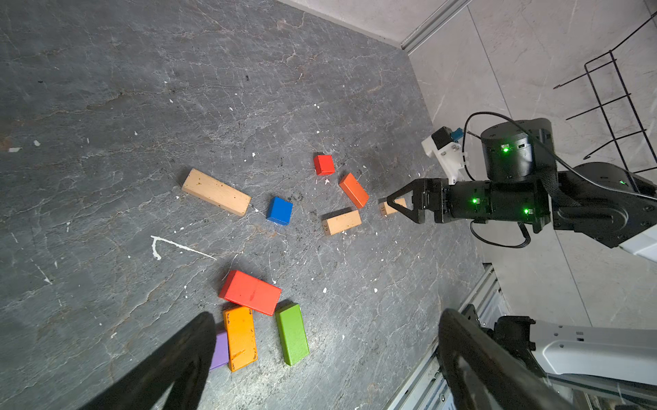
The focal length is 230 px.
<question>If the robot clears objects from left to right in the image, which does it pick first, the red cube located at (325,167) or the long tan block located at (202,185)?</question>
<answer>the long tan block</answer>
<question>In standard pixel coordinates, does the long tan block located at (202,185) have a larger x-coordinate than the red cube located at (325,167)?</question>
<answer>no</answer>
<question>Scrolling through this picture from its upper end, which of the green bar or the long tan block located at (202,185) do you come across first?</question>
<answer>the long tan block</answer>
<question>Starting a slow upward pan at the bottom of the picture, which would a viewer see before the other: the red cube located at (325,167) or the green bar?</question>
<answer>the green bar</answer>
<question>Seen from the wrist camera, if the green bar were carried over to a box held by the gripper, which way would the green bar move, right or left?</question>
<answer>right</answer>
